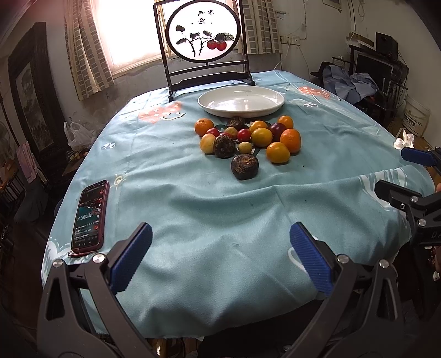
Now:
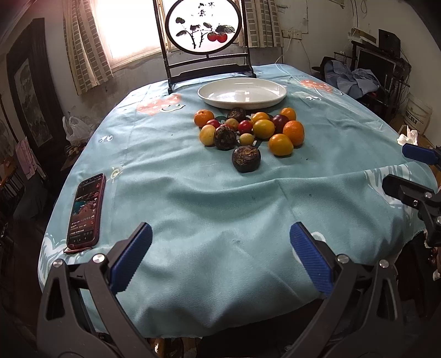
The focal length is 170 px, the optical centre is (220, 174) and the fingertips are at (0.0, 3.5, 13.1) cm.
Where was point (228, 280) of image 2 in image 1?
[228, 281]
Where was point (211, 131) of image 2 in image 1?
[211, 139]
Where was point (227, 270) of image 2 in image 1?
[227, 272]
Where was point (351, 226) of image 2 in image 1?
[346, 230]
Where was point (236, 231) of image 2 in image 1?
[235, 235]
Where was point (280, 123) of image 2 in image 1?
[278, 131]
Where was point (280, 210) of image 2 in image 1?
[276, 216]
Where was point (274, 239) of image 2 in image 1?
[271, 242]
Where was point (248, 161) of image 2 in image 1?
[246, 169]
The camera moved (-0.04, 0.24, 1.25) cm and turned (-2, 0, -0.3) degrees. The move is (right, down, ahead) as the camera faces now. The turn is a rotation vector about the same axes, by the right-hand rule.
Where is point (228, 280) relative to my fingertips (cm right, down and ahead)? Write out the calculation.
Match in image 1: (228, 281)
Lens distortion: too large to triangulate
Depth ≈ 13.7 cm
Right of the camera ≈ 0.8 cm
Down from the camera ≈ 10.0 cm
Offset = (right, down, depth) - fingertips = (0.8, 10.0, 13.7) - (0.0, 3.5, 13.1) = (0.8, 6.5, 0.6) cm
Between the fingers? no
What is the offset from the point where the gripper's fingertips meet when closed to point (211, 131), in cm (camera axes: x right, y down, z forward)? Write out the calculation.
Match in image 1: (211, 139)
Lens distortion: small
Corrected for the turn = (211, 139) rotated by (2, 0, 0.3) degrees = (211, 133)
Shift in y = 133 - 131 = 2 px, too small to triangulate
Depth ≈ 29.5 cm
Right of the camera ≈ -1.6 cm
Down from the camera ≈ -7.8 cm
Offset = (right, down, depth) - fingertips = (-1.6, -7.8, 29.5) - (0.0, 3.5, 13.1) = (-1.6, -11.3, 16.4) cm
Between the fingers? no
